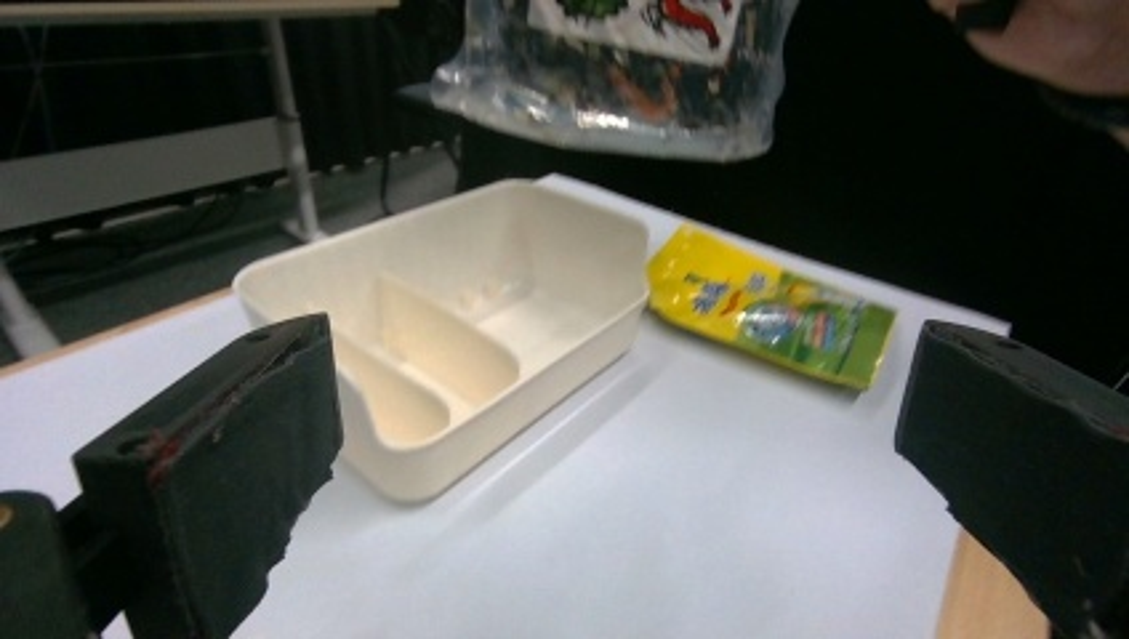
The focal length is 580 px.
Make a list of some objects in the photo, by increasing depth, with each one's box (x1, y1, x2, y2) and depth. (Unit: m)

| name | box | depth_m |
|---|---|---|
| white plastic tray | [234, 181, 647, 501] | 0.340 |
| yellow snack packet | [647, 224, 895, 389] | 0.494 |

